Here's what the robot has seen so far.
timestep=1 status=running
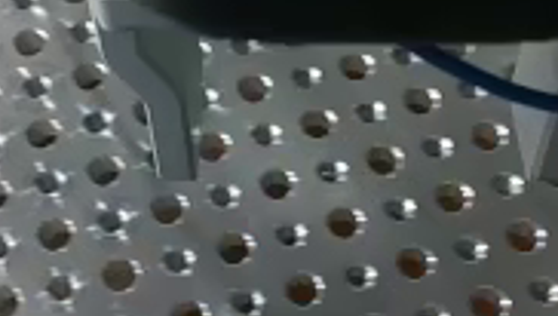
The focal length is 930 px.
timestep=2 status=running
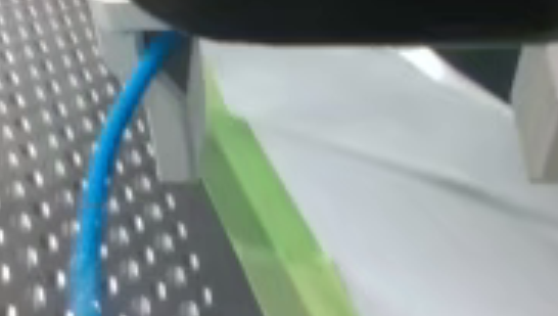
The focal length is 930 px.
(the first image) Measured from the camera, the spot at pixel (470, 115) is 0.247 m away.
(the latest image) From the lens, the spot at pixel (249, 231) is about 0.425 m away.
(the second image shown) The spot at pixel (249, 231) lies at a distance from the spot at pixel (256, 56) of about 0.224 m.
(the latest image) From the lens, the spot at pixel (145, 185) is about 0.423 m away.
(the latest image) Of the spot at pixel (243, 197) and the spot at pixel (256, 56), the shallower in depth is the spot at pixel (243, 197).
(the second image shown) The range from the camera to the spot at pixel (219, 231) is 0.414 m.
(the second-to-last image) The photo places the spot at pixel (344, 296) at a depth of 0.229 m.
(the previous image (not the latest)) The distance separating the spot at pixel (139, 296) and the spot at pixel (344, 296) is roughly 0.050 m.
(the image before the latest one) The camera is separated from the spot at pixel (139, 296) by 0.230 m.
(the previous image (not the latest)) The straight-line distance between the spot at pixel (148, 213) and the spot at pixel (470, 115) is 0.088 m.
